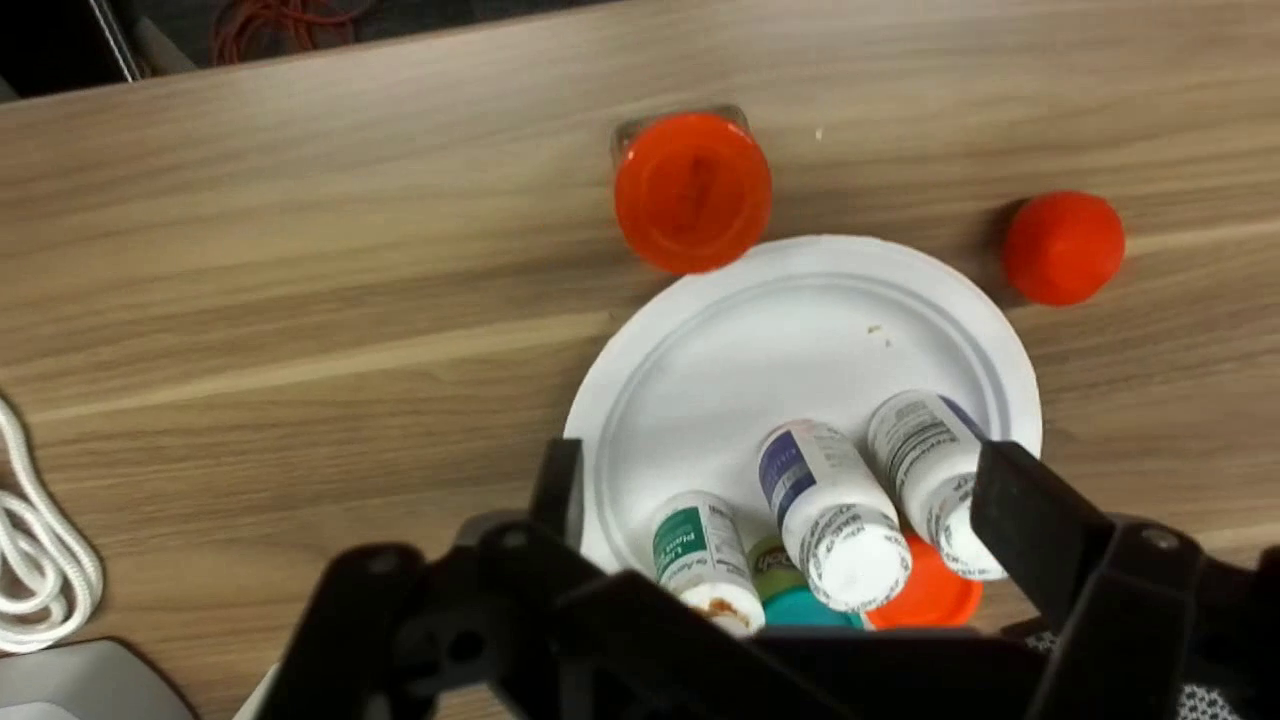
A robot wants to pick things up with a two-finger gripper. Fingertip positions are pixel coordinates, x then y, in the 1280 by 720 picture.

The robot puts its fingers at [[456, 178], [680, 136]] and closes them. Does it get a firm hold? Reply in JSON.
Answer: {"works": false, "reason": "finger_hits_object"}

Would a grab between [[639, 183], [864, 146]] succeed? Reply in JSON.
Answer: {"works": false, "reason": "finger_hits_object"}

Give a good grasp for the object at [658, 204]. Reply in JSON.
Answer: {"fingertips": [[597, 244], [774, 120]]}

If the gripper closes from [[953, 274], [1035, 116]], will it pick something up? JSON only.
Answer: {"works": false, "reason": "slips"}

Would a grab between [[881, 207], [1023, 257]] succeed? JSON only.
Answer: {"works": false, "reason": "finger_hits_object"}

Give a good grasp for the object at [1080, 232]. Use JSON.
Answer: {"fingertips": [[1003, 315], [1085, 164]]}

